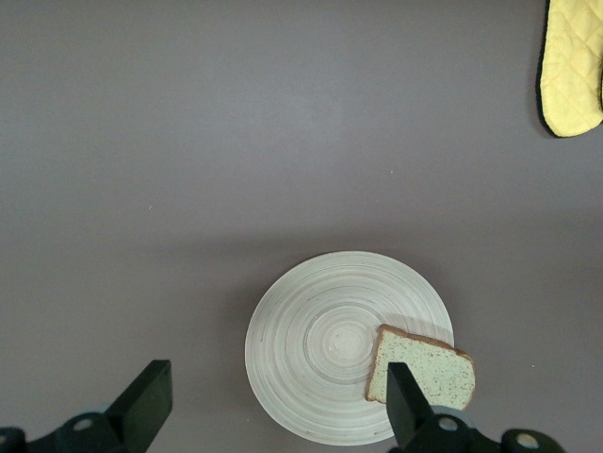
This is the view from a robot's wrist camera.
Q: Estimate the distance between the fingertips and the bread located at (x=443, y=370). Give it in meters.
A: I estimate 0.422 meters.
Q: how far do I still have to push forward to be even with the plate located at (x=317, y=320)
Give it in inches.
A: Roughly 14.4 inches ahead of the tips.
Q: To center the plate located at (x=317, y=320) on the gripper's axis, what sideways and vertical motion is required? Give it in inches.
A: Move 1.1 inches right and 4.0 inches down.
